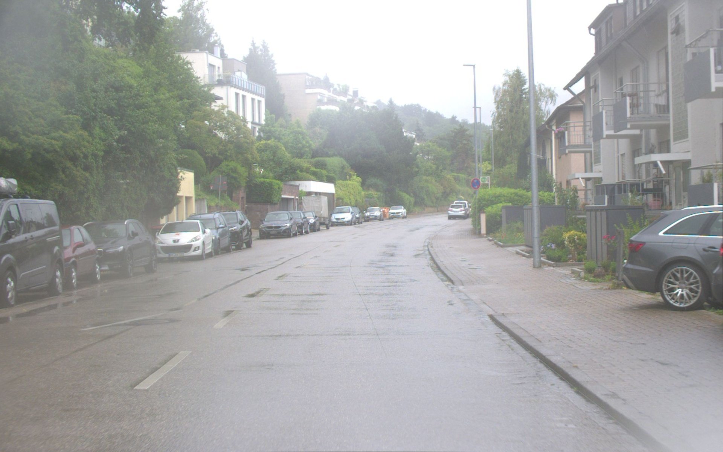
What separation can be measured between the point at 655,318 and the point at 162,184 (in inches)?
1542

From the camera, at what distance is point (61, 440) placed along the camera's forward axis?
29.8 feet

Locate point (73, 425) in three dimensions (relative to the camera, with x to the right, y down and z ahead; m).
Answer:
(-2.16, 1.54, 9.78)

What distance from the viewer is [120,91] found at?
49.3m

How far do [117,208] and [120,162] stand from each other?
1704mm

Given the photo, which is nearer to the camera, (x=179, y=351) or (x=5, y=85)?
(x=179, y=351)

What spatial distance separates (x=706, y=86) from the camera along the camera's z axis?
28543mm

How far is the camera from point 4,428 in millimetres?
9673

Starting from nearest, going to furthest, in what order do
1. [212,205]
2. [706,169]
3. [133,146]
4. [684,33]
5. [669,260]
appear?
[669,260] < [706,169] < [684,33] < [133,146] < [212,205]

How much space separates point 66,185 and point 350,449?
27.5m

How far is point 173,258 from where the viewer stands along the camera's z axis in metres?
44.0

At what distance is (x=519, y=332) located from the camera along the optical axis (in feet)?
56.1

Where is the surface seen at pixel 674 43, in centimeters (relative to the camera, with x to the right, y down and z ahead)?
(958, -534, 3911)

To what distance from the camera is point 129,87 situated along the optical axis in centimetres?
4932

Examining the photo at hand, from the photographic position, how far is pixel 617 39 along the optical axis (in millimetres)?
53536

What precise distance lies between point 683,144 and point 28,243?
19.2m

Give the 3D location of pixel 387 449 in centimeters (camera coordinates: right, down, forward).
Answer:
(20, 155, 881)

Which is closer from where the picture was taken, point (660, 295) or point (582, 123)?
point (660, 295)

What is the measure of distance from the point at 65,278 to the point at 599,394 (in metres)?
16.6

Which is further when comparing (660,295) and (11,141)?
(11,141)

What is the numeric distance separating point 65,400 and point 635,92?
1509 inches

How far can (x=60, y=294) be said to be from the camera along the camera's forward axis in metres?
25.5

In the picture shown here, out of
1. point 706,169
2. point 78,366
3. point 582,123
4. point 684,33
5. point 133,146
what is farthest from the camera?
point 582,123
